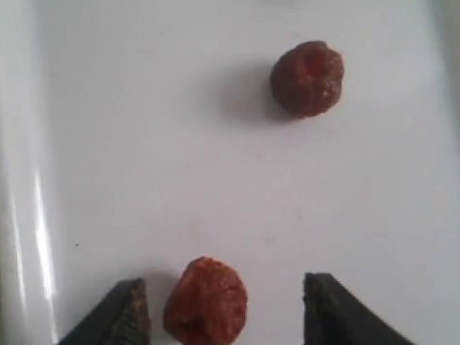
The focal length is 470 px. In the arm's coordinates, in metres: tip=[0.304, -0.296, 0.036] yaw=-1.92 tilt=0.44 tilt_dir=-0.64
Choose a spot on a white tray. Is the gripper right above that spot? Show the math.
White tray: at (146, 155)
Where the gripper would land: (210, 291)
Offset right in the picture ≈ -0.021 m
Offset up in the picture ≈ 0.047 m
Picture right, in the arm's axes = (cos(yaw), sin(yaw)) = (cos(-1.92), sin(-1.92)) = (-0.342, -0.940)
Picture up, in the arm's axes = (-sin(yaw), cos(yaw)) = (0.940, -0.342)
Move = offset right * picture right + offset up * picture up = -0.021 * (-0.342, -0.940) + 0.047 * (0.940, -0.342) = (0.051, 0.004) m
New position = tip + move = (0.304, -0.296) + (0.051, 0.004) = (0.355, -0.292) m
Distance to move = sqrt(0.051^2 + 0.004^2) = 0.051 m
Lined up (within 0.02 m)? 0.051 >= 0.02, so no
